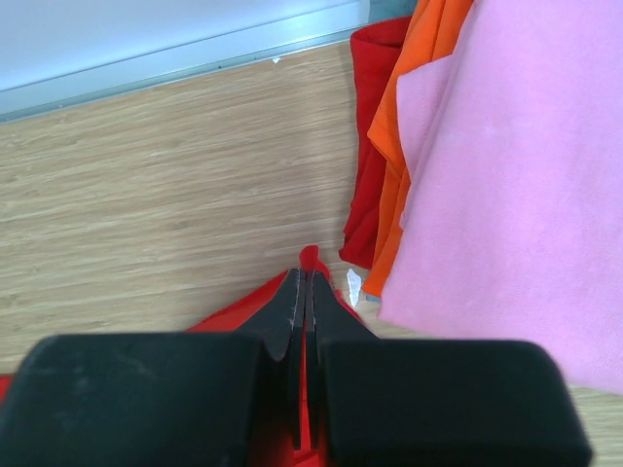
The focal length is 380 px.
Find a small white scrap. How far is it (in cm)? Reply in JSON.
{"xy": [353, 279], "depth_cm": 29.2}
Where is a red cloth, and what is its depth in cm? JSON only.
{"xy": [377, 43], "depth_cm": 24.9}
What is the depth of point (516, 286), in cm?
17.0
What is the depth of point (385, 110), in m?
0.223
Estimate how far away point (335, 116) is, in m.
0.295
